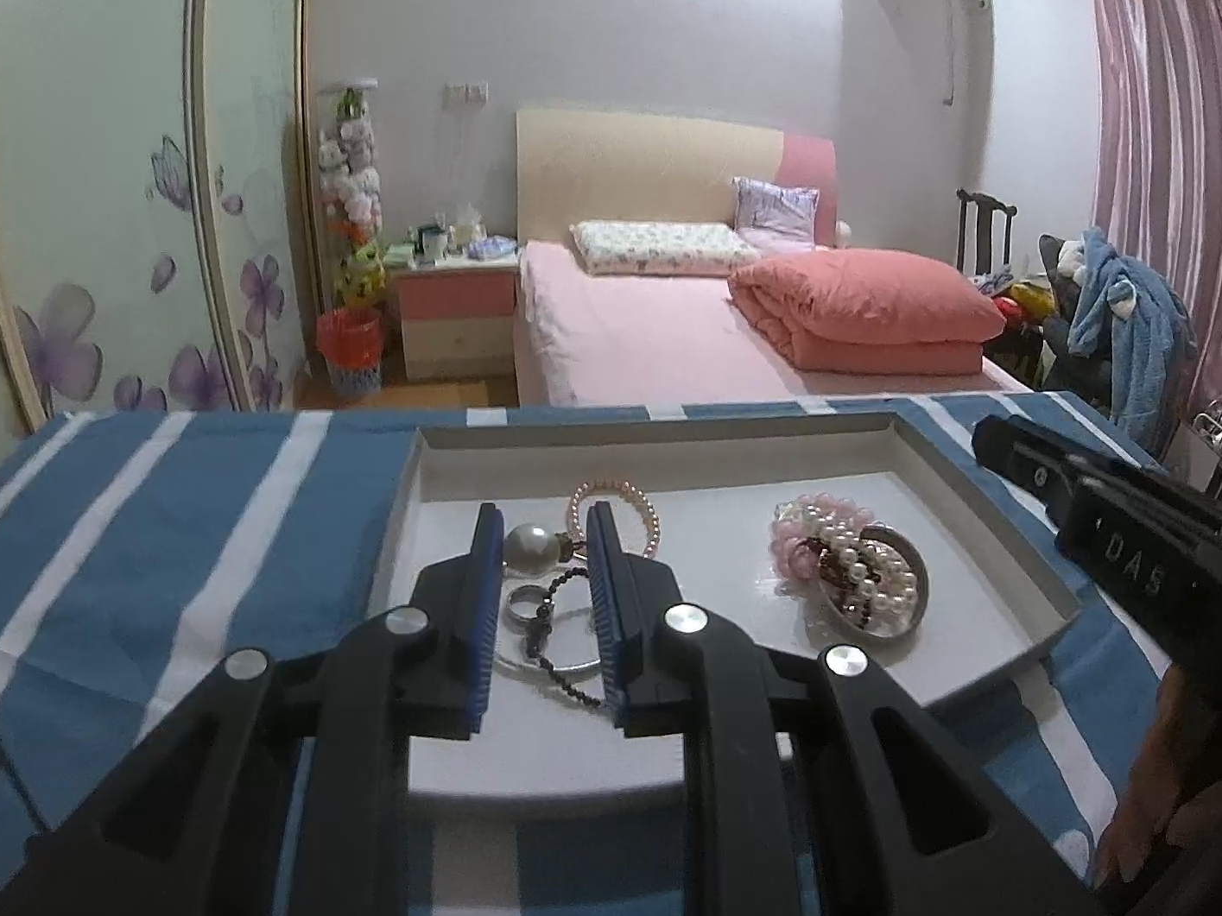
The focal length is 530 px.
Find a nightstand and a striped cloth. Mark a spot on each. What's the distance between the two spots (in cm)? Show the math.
Nightstand: pixel (459, 304), depth: about 189.2 cm
Striped cloth: pixel (137, 546), depth: about 23.0 cm
Difference in the image plane: about 40.9 cm
Depth difference = 189.2 - 23.0 = 166.2 cm
Straight-line distance = sqrt(difference in the image plane^2 + depth difference^2) = sqrt(40.9^2 + 166.2^2) = 171.2 cm
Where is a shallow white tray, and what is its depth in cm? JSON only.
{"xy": [718, 480], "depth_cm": 30.2}
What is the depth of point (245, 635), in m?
0.192
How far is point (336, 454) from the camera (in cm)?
32.6
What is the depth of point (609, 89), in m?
1.907
